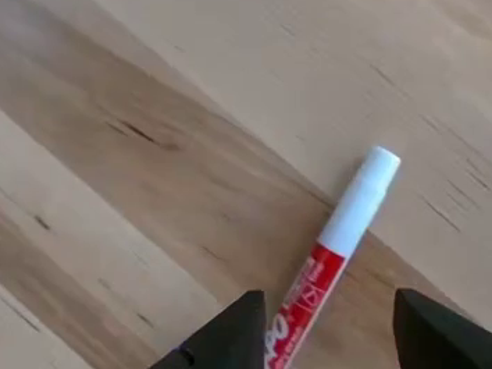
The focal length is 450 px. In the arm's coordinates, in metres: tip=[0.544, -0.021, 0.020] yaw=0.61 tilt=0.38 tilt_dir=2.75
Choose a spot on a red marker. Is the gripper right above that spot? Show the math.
Red marker: pixel (346, 227)
Spot straight below the gripper: (341, 293)
Offset right in the picture ≈ 0.002 m
Offset up in the picture ≈ 0.020 m
Picture right, in the arm's axes = (cos(yaw), sin(yaw)) = (cos(0.61), sin(0.61)) = (0.820, 0.573)
Picture up, in the arm's axes = (-sin(yaw), cos(yaw)) = (-0.573, 0.820)
Move = offset right × picture right + offset up × picture up = 0.002 × (0.820, 0.573) + 0.020 × (-0.573, 0.820) = (-0.010, 0.018) m
New position = tip + move = (0.544, -0.021) + (-0.010, 0.018) = (0.534, -0.003) m
Length of the move = √((-0.010)² + 0.018²) = 0.021 m
Lined up (within 0.02 m)? 0.021 ≥ 0.02, so no
